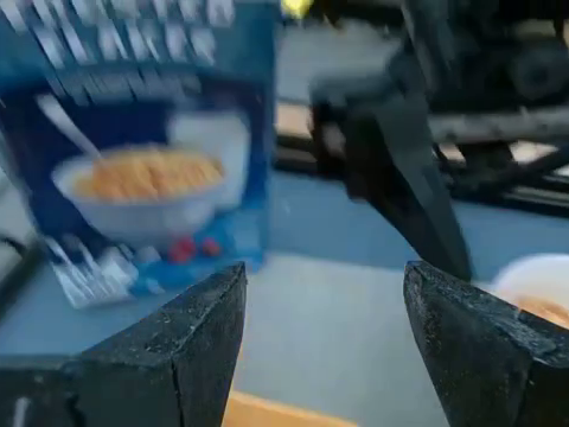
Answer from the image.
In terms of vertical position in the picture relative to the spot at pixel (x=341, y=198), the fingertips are further down.
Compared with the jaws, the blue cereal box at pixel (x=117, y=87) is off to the left.
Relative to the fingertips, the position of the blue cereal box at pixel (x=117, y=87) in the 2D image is higher.
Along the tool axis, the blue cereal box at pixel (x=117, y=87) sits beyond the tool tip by 7 inches.
